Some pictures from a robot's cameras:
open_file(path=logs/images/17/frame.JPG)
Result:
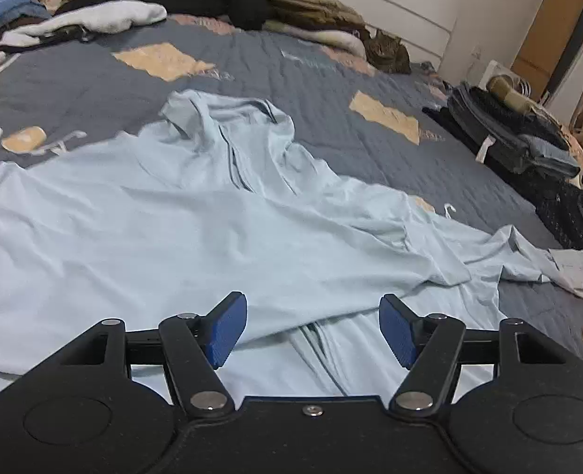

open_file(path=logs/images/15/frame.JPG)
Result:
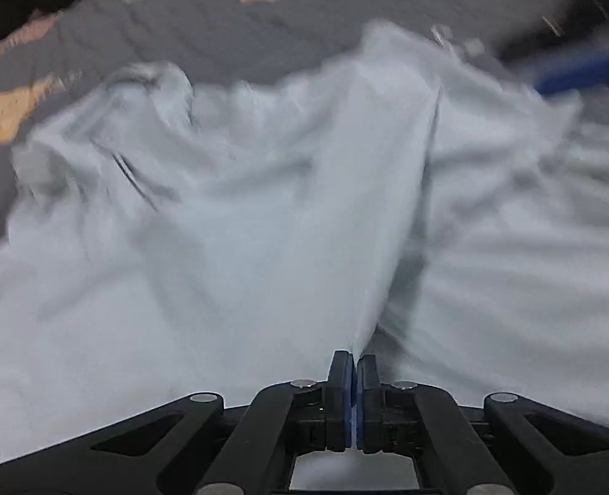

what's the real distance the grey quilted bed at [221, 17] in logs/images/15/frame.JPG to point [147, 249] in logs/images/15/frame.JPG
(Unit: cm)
46.8
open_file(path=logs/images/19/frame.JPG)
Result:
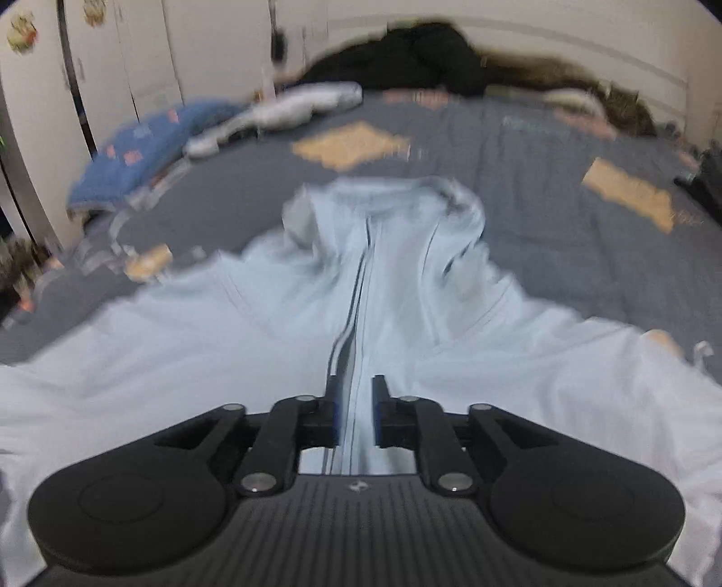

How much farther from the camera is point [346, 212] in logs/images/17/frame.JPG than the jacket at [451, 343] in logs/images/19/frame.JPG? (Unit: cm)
18.1
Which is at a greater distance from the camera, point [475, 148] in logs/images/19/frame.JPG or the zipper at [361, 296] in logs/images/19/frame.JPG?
point [475, 148] in logs/images/19/frame.JPG
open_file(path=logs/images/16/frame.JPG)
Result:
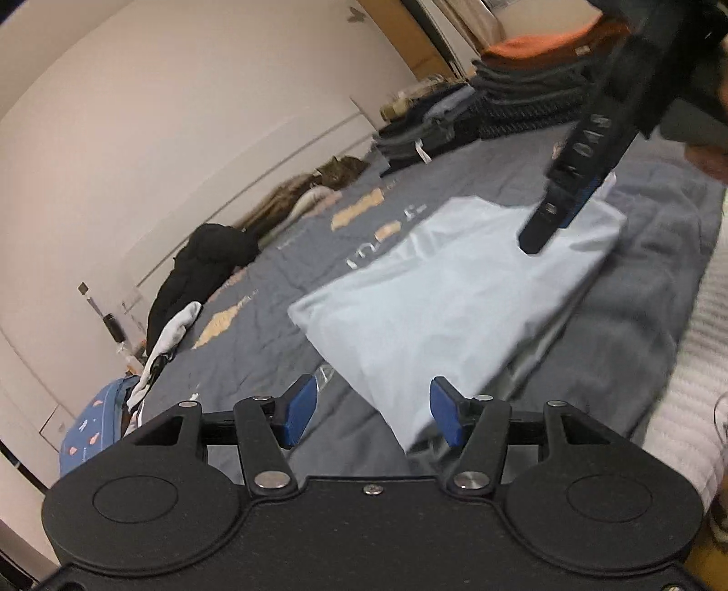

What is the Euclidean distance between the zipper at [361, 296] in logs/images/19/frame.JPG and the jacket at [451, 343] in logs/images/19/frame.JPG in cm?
7.9
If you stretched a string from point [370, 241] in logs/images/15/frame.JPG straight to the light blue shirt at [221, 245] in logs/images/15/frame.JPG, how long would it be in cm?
9.0
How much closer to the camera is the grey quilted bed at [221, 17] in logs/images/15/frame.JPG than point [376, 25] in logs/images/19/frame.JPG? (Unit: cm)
49.1
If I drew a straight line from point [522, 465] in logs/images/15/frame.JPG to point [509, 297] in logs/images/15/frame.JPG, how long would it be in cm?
16.7
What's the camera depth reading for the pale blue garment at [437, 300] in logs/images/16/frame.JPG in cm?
29.8
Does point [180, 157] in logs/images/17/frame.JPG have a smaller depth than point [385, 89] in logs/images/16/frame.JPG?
yes
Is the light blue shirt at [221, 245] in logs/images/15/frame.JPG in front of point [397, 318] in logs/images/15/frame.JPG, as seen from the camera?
no
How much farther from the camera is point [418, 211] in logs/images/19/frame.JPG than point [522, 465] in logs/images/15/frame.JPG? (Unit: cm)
26.3
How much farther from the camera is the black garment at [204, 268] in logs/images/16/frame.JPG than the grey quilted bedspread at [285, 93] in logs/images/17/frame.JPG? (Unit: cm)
76.6
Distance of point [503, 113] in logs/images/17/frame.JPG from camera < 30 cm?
no
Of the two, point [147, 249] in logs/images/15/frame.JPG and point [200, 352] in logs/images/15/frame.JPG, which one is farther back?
point [147, 249] in logs/images/15/frame.JPG
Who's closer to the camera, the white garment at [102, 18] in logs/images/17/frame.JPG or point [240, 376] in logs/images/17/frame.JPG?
point [240, 376] in logs/images/17/frame.JPG
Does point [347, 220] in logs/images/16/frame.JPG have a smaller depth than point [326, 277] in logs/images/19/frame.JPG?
no
